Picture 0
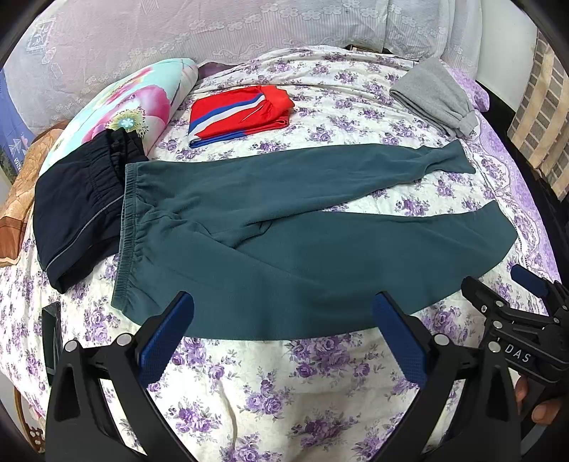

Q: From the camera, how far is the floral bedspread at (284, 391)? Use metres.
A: 0.180m
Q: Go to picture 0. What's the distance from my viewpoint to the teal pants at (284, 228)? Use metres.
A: 0.282m
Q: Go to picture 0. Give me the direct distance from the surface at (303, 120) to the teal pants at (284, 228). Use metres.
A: 0.279m
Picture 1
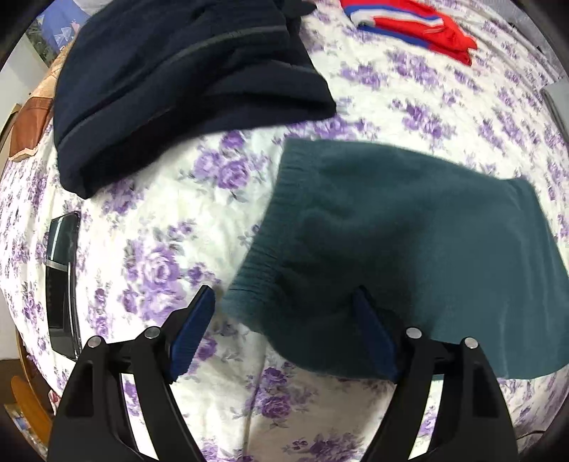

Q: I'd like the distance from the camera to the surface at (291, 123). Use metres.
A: 0.149m
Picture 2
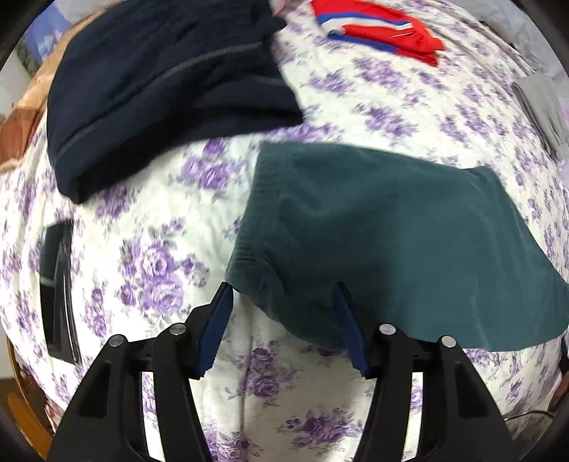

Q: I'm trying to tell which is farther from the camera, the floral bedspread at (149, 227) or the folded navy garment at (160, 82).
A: the floral bedspread
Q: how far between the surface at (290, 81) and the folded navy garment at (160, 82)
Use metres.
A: 0.141m
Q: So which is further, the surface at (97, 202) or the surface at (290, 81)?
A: the surface at (290, 81)
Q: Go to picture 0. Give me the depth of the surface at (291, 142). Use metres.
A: 0.385m
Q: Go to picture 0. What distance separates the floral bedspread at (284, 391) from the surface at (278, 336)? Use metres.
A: 0.062m
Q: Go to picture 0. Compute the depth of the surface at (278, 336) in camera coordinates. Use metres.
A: 0.214m
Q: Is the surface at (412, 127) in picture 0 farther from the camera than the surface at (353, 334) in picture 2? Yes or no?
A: yes
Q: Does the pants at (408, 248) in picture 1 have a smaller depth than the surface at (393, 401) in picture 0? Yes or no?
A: yes
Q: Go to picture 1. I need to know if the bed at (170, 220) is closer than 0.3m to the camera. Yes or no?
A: yes
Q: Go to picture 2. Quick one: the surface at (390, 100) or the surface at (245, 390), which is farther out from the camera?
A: the surface at (390, 100)
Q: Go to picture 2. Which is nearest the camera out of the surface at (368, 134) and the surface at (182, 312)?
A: the surface at (182, 312)
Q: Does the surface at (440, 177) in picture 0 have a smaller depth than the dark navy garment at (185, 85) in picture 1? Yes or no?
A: no
